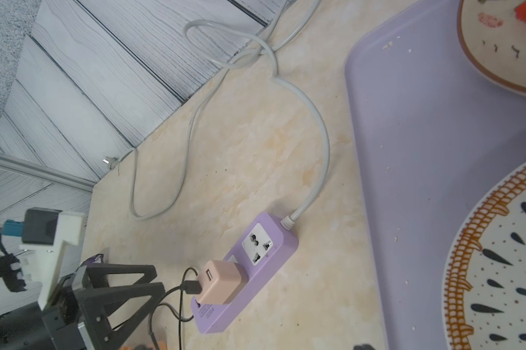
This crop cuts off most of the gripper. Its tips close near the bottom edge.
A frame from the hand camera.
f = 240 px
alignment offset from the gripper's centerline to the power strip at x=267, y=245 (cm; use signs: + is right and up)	+1.4, -6.6
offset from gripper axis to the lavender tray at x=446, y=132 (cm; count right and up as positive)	+15.8, +4.8
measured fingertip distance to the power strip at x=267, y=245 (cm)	16.8
